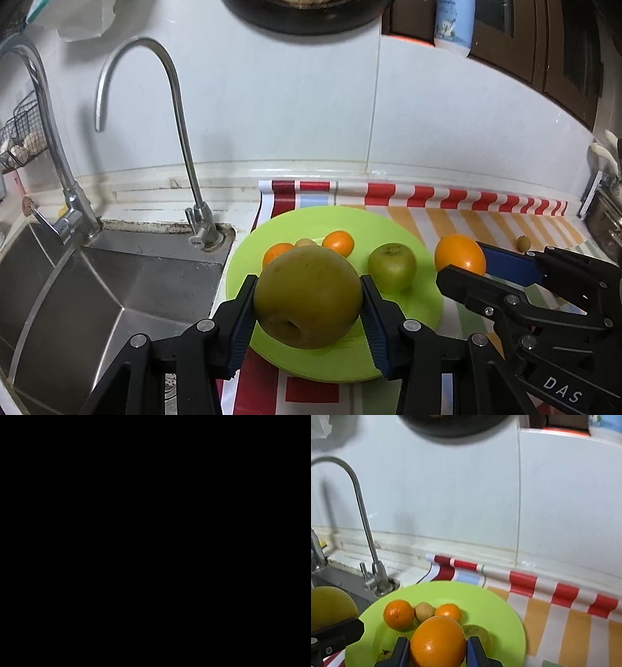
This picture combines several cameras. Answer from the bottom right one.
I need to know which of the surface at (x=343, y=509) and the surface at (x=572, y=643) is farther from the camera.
The surface at (x=343, y=509)
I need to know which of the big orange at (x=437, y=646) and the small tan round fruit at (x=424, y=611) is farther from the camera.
The small tan round fruit
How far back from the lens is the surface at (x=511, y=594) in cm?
33 centimetres
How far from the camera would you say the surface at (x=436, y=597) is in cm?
31 centimetres
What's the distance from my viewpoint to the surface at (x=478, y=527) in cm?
35 centimetres
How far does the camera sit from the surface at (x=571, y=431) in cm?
26 centimetres
